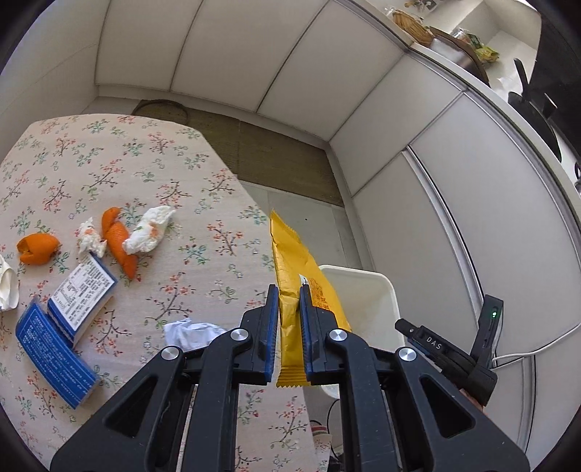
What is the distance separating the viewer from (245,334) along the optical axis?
0.076 metres

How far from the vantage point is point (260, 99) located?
0.836 m

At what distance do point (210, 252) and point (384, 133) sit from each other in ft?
2.593

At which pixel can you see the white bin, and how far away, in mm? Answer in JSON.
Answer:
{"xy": [367, 287], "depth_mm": 463}

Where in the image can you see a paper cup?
[7,291]

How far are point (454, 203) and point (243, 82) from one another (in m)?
0.882

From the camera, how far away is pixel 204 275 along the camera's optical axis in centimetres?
27.5

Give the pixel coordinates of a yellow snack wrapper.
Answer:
(294, 265)

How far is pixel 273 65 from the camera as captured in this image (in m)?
0.697

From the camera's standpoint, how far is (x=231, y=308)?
0.271 m

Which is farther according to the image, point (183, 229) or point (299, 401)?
point (183, 229)

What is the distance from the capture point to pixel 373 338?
0.451 m

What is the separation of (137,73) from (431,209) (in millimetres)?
1206

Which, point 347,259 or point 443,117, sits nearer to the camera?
point 443,117

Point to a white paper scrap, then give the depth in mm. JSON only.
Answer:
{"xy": [189, 332], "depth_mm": 185}

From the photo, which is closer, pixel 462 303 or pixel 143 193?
pixel 143 193

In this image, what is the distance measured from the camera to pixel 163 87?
0.674 meters

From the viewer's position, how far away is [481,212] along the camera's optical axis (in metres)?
0.423

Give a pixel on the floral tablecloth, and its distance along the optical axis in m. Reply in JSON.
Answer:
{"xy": [109, 174], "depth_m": 0.252}

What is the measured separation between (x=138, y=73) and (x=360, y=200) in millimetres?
1083

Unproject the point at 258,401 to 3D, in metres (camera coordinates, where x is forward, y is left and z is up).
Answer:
(0.220, 0.040, -0.203)

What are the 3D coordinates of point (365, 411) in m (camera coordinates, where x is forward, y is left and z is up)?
(0.042, -0.019, -0.044)
